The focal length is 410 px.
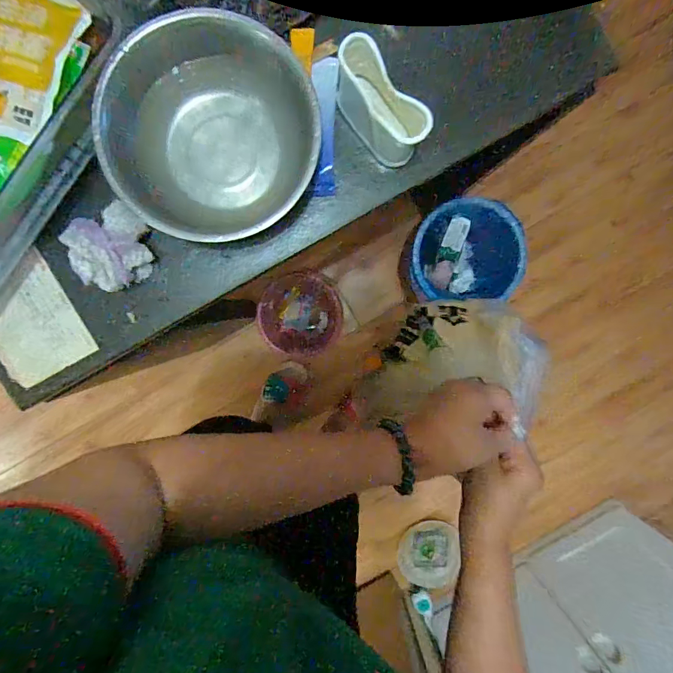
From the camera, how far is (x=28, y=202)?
397mm

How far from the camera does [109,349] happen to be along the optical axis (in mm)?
482

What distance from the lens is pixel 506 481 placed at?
38.6 centimetres

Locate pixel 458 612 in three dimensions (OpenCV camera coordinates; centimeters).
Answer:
(10.9, 24.7, 36.7)

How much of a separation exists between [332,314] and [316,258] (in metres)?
0.166

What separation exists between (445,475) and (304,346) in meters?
0.830

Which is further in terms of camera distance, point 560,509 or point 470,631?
point 560,509

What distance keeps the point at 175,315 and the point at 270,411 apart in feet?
2.423

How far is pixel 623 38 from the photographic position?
112.8 cm

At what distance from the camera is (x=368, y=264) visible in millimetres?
1185

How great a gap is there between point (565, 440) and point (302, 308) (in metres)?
1.030

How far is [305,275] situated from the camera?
1.176 m

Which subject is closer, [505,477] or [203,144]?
[505,477]

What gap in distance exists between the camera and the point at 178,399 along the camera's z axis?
4.163 feet

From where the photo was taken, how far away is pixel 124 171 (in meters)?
0.410

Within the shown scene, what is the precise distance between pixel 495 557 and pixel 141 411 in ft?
3.716

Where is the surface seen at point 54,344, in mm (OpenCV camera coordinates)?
(-326, 9, 473)

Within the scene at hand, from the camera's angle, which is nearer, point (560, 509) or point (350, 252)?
point (350, 252)

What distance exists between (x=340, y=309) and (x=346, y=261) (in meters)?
0.139

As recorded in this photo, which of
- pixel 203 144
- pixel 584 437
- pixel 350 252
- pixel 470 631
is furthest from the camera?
pixel 584 437

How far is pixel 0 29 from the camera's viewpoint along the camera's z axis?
14.77 inches

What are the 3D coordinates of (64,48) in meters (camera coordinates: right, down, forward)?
(-0.254, -0.269, 0.383)

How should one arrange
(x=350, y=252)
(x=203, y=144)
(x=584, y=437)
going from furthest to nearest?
(x=584, y=437) → (x=350, y=252) → (x=203, y=144)
